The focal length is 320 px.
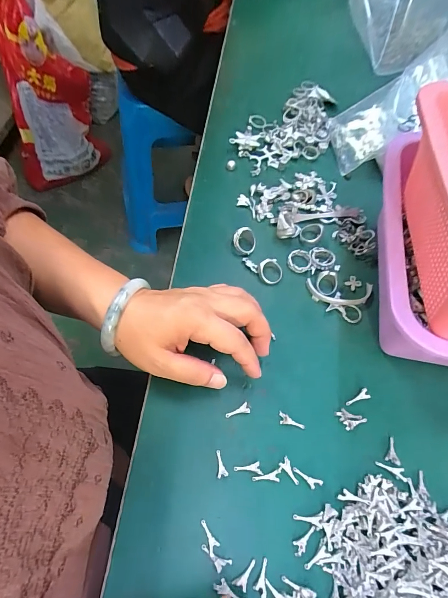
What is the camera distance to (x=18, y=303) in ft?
0.630

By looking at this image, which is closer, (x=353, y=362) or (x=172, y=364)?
(x=172, y=364)

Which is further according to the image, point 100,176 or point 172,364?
point 100,176

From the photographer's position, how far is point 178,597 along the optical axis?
0.625ft

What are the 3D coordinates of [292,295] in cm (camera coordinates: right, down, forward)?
(6.8, 0.2, 32.5)

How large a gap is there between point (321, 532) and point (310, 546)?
0.042ft

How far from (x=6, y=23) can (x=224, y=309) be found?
142.7 cm

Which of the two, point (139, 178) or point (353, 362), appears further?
point (139, 178)

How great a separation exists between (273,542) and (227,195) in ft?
1.120

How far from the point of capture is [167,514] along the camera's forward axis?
21.3 centimetres

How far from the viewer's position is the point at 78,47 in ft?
4.477

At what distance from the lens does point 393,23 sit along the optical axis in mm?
564

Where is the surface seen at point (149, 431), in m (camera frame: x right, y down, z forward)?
(-0.061, 0.110, 0.244)

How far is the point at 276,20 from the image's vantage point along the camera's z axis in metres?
0.584

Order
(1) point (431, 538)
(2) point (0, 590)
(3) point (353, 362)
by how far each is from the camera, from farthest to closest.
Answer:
(3) point (353, 362) → (1) point (431, 538) → (2) point (0, 590)

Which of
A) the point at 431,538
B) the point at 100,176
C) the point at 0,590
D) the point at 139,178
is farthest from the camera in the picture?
the point at 100,176

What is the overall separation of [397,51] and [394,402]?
1.777 ft

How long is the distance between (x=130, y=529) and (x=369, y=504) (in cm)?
17.9

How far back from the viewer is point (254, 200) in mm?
380

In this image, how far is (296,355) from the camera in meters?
0.292

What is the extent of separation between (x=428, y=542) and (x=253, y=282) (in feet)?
0.833

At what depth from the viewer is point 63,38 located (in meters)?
1.274

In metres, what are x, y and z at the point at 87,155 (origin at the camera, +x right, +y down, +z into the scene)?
(-0.536, -0.532, 1.362)
